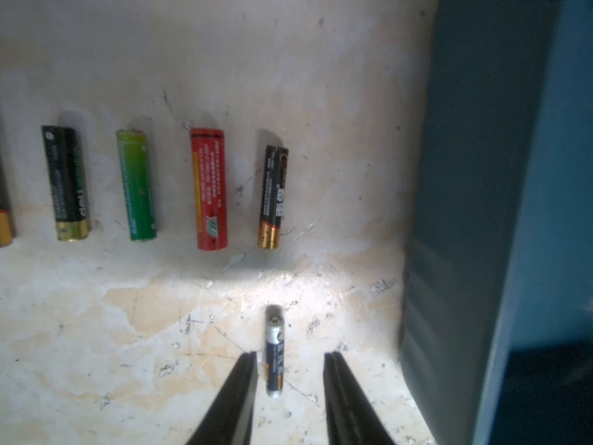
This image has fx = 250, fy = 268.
Tell me the distance between the camera and the spot at (324,153).

11.5 cm

Looking at this photo, what's the depth of the spot at (111,184)?

10.9 cm

Can you tell if the spot at (376,351) is closer to the camera than the spot at (326,89)?

No

I want to know how far the spot at (415,180) is from the camera.

12.3 cm

I want to know how far the spot at (415,180) is from the spot at (194,413).

16.9 cm

